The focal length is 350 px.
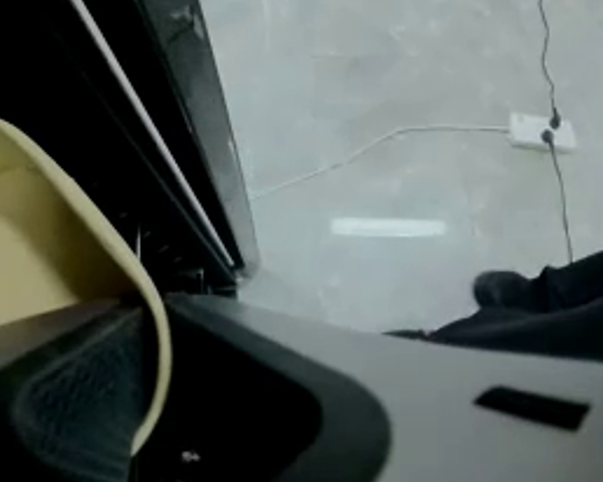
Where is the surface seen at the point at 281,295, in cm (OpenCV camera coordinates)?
(-4.6, 13.6, 93.6)

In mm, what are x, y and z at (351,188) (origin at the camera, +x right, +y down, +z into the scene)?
(137, -137, 1008)

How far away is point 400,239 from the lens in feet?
3.238

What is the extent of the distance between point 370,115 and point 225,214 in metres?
0.803

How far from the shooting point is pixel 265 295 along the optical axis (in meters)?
0.932

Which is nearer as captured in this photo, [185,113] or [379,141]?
[185,113]

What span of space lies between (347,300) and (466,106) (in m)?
0.679

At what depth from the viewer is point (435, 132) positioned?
3.498 ft

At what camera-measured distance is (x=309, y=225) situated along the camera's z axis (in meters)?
0.977

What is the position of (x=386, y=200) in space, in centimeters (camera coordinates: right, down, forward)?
(22.8, -10.2, 100.9)

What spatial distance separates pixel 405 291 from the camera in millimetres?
961

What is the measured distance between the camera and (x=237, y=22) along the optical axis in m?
1.128

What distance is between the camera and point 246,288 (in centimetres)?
93.5

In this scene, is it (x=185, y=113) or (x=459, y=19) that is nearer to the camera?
(x=185, y=113)

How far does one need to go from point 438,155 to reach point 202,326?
1067mm

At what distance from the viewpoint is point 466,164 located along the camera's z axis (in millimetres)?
1048

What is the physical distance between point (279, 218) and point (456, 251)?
467 millimetres

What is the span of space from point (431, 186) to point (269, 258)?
18.76 inches

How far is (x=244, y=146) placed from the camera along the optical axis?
3.325 ft

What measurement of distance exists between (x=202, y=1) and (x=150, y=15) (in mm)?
1358
